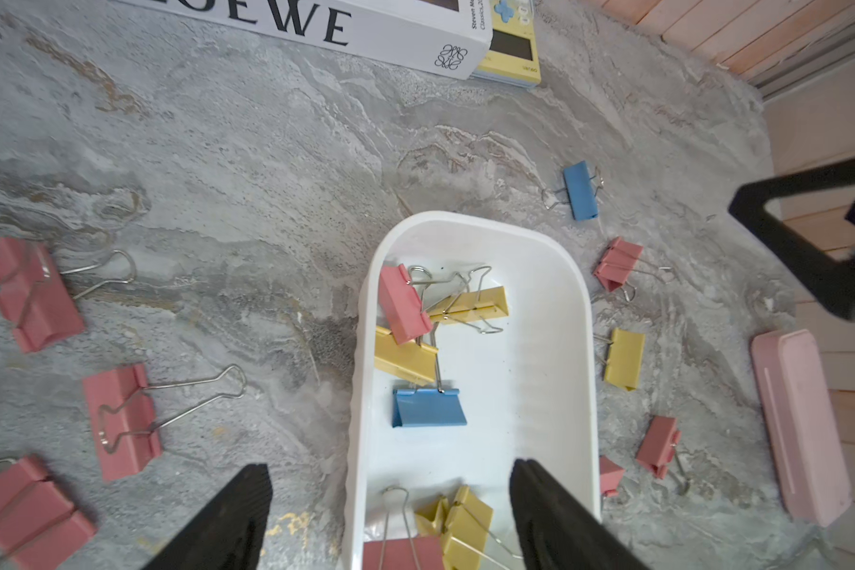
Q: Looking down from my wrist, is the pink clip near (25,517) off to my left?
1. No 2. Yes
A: 2
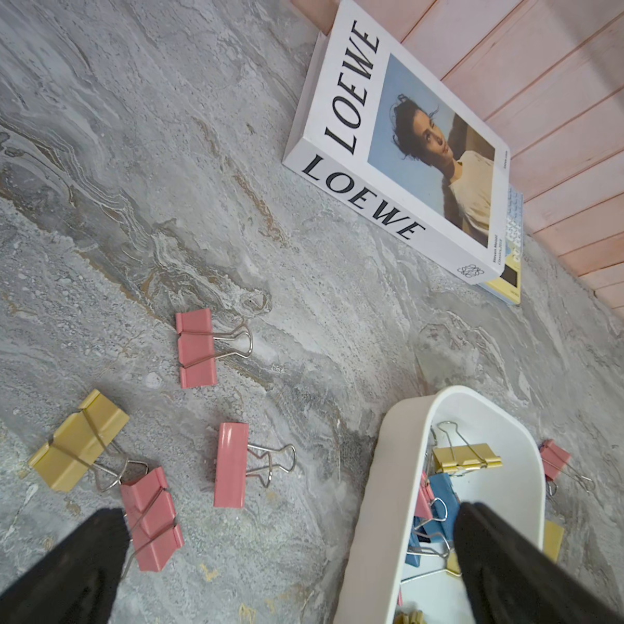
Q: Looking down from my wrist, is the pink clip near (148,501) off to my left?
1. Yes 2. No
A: 1
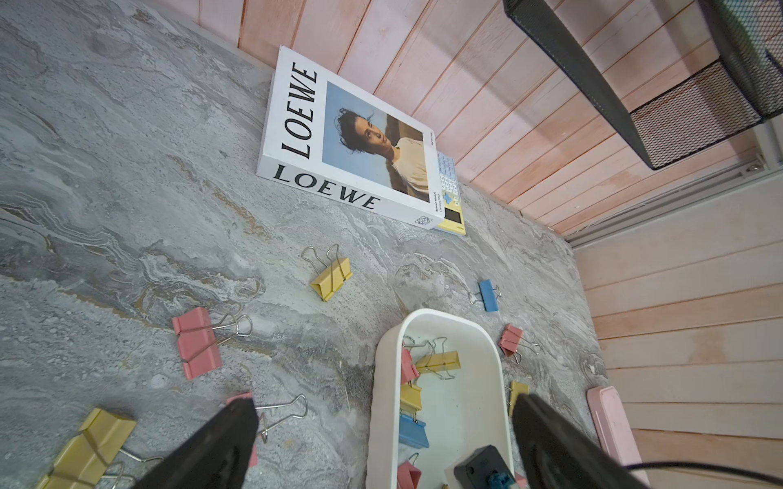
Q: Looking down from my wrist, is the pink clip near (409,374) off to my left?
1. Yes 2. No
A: 2
